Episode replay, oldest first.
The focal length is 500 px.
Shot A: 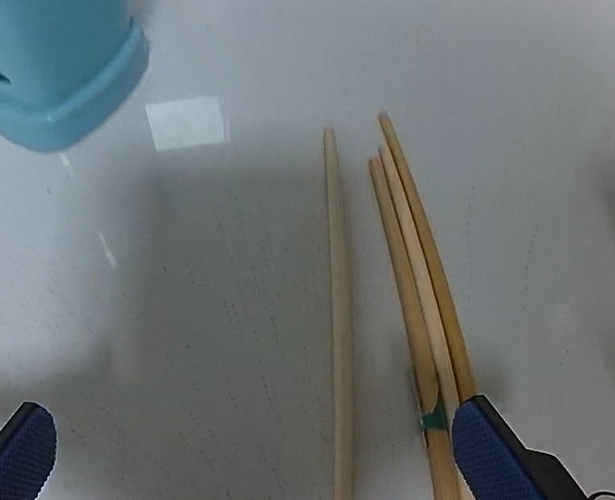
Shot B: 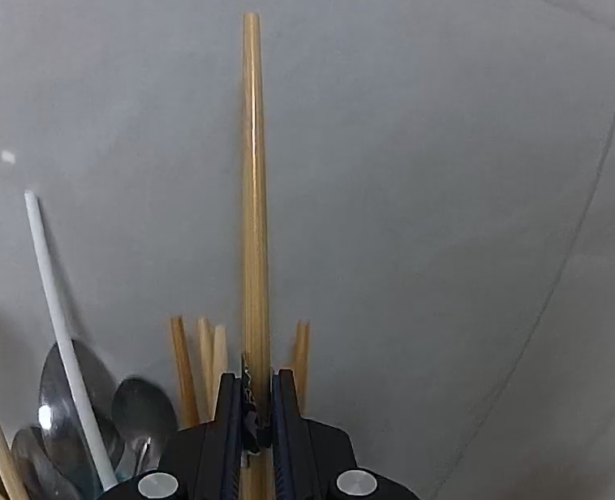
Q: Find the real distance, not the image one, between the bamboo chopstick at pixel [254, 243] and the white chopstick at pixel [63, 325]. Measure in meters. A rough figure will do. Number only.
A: 0.08
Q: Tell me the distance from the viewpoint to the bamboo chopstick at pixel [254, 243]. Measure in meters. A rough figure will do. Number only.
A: 0.15
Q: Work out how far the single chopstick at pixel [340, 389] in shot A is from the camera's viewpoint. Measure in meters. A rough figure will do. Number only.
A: 0.17
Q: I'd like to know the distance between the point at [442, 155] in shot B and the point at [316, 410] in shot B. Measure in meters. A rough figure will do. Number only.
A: 0.13
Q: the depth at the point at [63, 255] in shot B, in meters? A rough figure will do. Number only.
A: 0.18
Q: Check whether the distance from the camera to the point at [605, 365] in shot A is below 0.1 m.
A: no
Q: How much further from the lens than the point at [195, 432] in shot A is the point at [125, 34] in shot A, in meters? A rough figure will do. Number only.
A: 0.04
